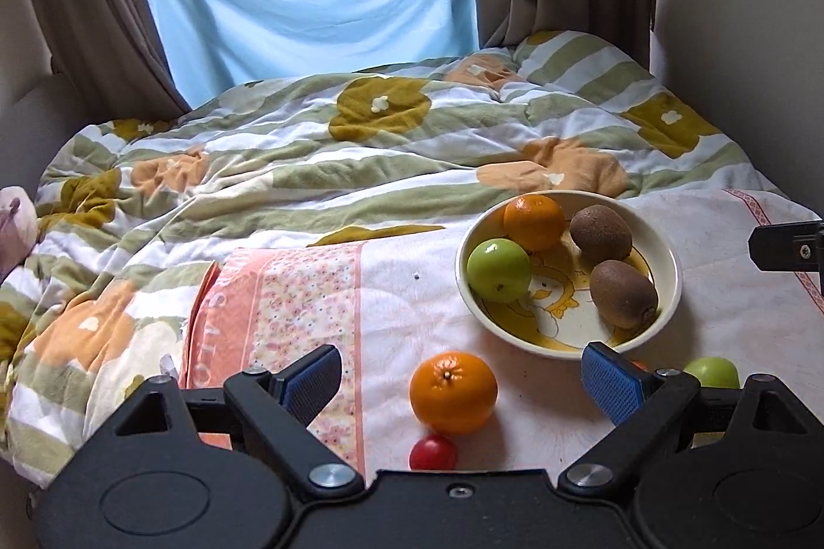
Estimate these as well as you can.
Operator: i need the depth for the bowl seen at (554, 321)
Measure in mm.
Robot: 364 millimeters.
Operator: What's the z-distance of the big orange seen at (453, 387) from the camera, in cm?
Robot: 28 centimeters.
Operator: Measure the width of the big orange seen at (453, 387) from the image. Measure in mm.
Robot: 61 millimeters.
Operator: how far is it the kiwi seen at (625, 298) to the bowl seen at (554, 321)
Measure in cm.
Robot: 7 centimeters.
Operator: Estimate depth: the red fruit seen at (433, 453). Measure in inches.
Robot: 11 inches.
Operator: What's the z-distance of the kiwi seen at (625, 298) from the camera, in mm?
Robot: 331 millimeters.
